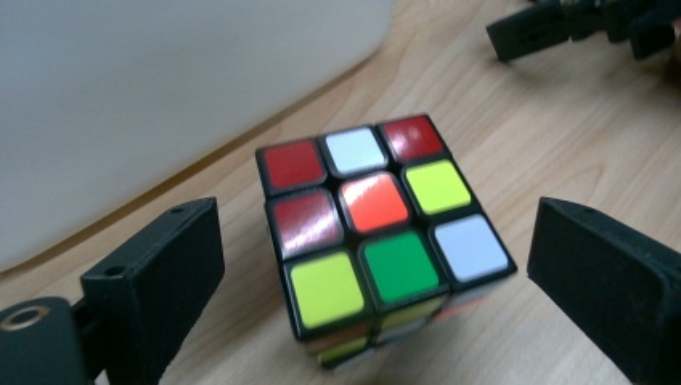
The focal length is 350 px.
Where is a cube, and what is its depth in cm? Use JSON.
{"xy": [386, 233], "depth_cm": 8.8}
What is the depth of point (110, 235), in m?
0.148
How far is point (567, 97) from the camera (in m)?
0.198
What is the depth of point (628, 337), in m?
0.064
